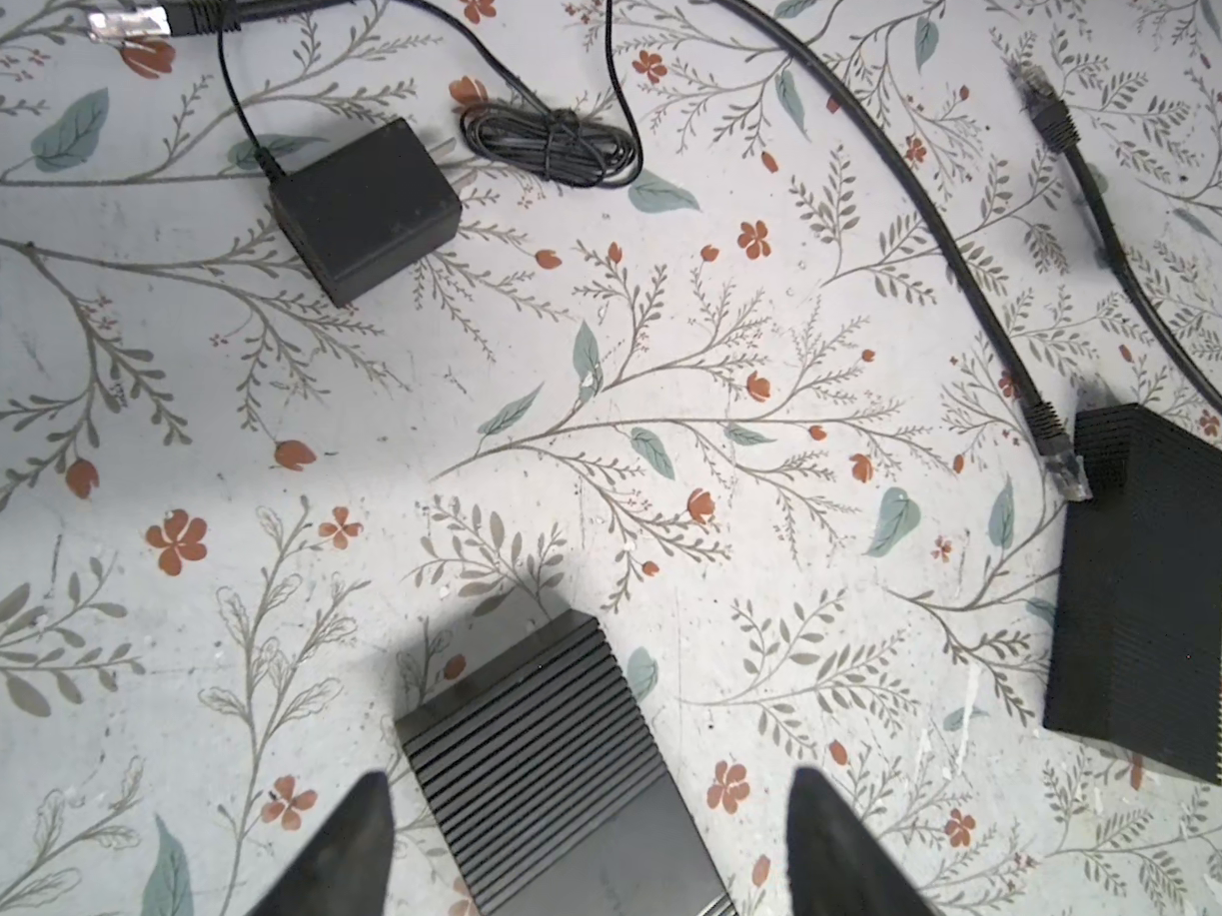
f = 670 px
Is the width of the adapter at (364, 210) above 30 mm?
Yes

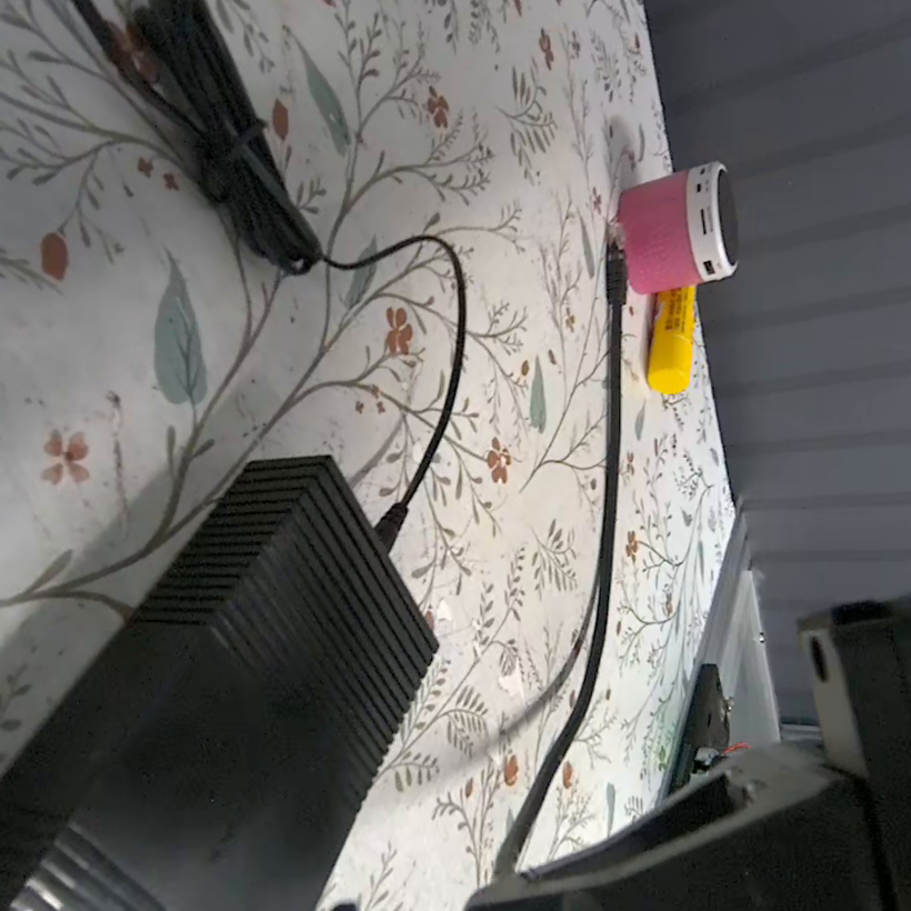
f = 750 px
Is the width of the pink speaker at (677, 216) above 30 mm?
Yes

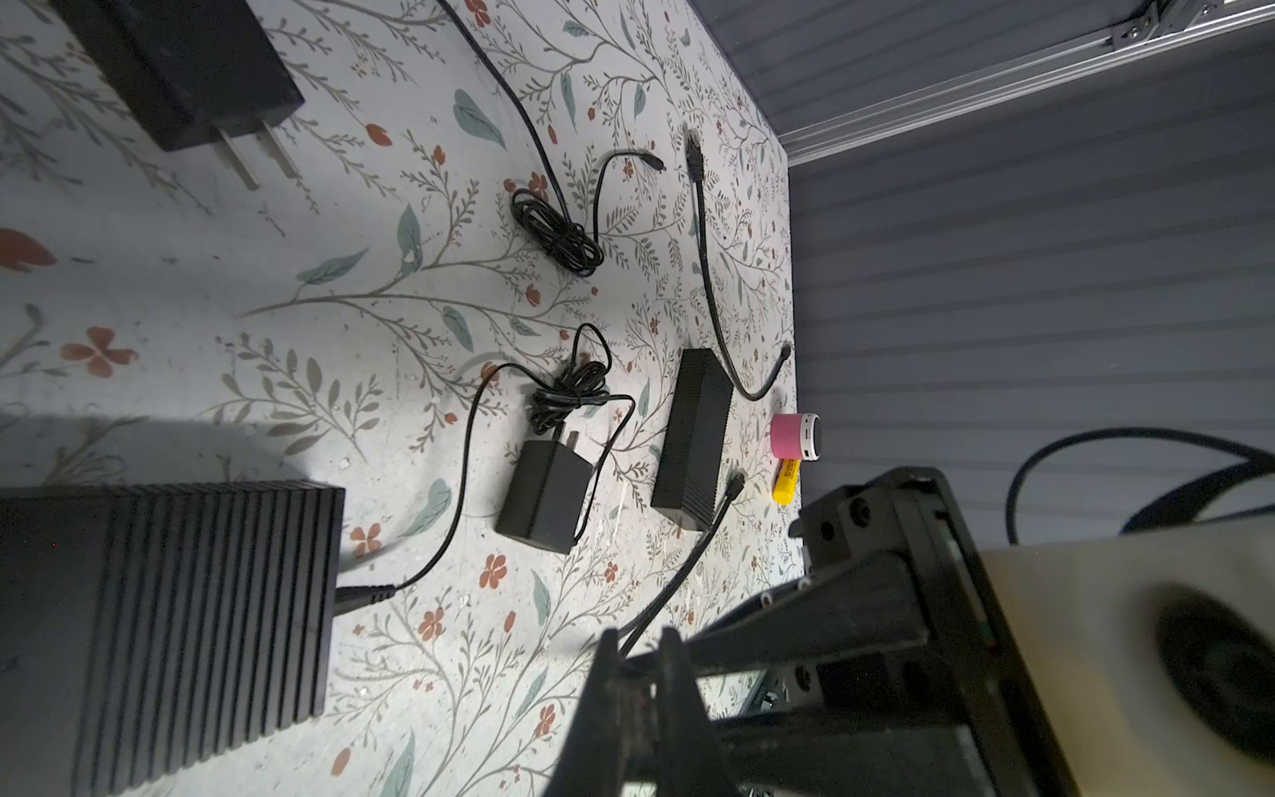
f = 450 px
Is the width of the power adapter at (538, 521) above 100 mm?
No

